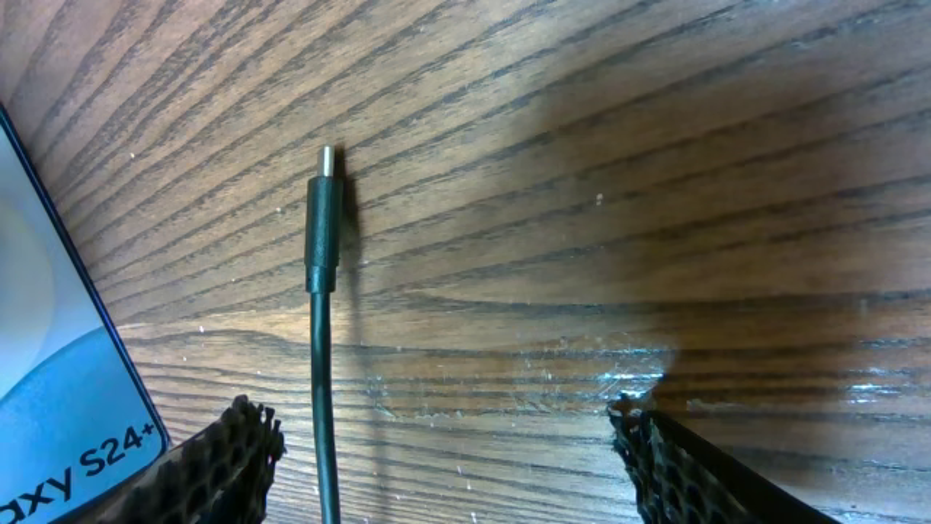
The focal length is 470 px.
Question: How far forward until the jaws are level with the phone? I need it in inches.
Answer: 2.2 in.

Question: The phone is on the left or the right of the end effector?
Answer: Left.

